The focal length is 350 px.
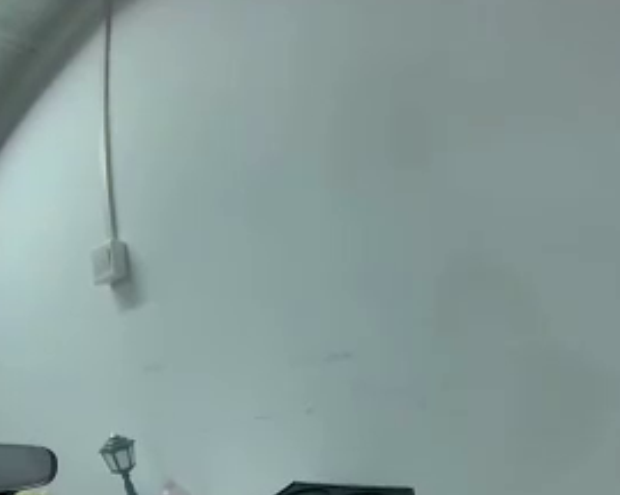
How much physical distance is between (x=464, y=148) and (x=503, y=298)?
0.744 ft

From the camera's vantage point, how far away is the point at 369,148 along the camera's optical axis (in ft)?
1.871

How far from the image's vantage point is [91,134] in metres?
0.947

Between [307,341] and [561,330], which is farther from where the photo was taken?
[307,341]

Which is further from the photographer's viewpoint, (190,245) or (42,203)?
(42,203)

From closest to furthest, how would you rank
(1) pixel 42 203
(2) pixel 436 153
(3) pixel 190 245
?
(2) pixel 436 153, (3) pixel 190 245, (1) pixel 42 203

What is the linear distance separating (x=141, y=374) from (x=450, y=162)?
74.9 centimetres

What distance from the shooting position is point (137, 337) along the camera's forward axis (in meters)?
0.738

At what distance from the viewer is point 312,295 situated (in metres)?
0.567

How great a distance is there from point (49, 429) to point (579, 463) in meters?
1.427

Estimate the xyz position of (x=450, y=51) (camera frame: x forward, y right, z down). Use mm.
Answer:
(543, 217, -328)

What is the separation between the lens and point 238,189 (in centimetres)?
67.1

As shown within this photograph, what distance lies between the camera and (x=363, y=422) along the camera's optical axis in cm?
48.8

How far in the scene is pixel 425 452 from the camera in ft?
1.429

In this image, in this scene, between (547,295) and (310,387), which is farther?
(310,387)

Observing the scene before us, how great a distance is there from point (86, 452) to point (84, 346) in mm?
324

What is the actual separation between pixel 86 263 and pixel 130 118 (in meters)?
0.391

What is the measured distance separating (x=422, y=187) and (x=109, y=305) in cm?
75.1

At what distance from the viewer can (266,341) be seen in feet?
1.933

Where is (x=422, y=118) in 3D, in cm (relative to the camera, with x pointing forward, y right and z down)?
(54.2, 17.0, -20.6)

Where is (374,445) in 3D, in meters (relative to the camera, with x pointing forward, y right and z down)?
(0.472, 0.102, 0.304)

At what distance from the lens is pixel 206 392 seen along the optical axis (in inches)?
24.78

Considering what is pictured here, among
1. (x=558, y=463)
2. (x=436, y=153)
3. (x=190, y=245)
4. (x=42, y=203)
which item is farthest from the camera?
(x=42, y=203)
